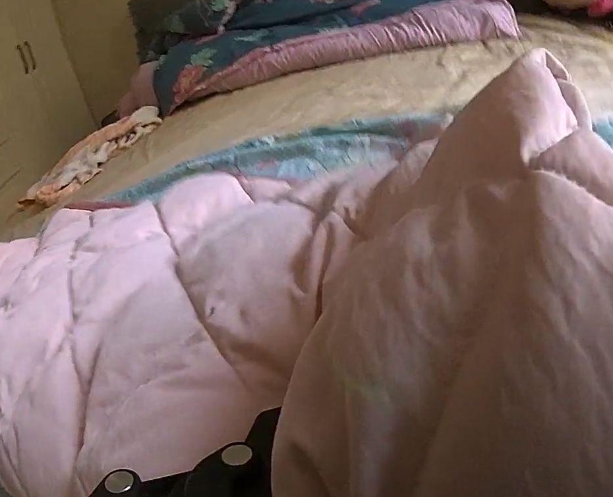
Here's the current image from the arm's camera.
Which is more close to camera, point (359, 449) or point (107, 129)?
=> The nearer one is point (359, 449).
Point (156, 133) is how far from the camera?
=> Around 114.4 centimetres.
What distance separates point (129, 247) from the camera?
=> 24.1 centimetres, roughly.
